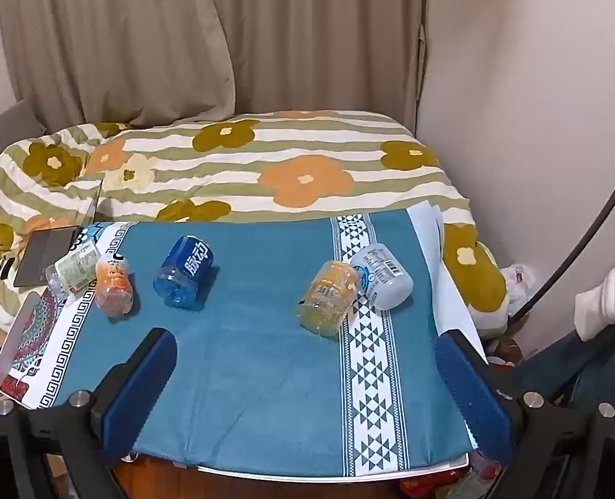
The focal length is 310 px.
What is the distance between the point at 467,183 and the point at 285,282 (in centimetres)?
93.0

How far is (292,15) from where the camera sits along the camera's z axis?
1126 millimetres

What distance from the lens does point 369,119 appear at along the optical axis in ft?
4.238

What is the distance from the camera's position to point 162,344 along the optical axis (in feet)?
0.318

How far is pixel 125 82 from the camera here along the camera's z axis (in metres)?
1.229

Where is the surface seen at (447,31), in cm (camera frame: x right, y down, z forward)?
(58.2, -89.9, 95.2)

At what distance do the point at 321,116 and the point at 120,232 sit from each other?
1.034 meters

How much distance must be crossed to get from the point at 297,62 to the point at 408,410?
147.9 cm

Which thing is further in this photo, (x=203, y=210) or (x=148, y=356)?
(x=203, y=210)

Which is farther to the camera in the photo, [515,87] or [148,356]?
[515,87]

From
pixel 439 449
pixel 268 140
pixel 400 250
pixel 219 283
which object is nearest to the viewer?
pixel 439 449

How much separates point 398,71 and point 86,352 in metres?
1.640

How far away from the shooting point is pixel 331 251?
1.608 feet

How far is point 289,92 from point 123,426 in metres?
1.578

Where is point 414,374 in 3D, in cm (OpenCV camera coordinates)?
(13.0, 15.2, 34.1)

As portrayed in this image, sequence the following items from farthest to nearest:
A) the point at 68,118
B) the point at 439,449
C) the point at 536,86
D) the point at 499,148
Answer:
1. the point at 68,118
2. the point at 499,148
3. the point at 536,86
4. the point at 439,449

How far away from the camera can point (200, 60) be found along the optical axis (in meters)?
1.167

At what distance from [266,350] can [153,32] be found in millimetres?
1458

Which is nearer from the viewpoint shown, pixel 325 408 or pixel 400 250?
pixel 325 408

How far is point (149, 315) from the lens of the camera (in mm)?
403

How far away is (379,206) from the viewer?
84.4 centimetres

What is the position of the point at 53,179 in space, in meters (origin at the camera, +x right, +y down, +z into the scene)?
(-1.070, -0.289, 0.956)

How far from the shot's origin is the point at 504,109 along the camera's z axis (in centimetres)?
75.7
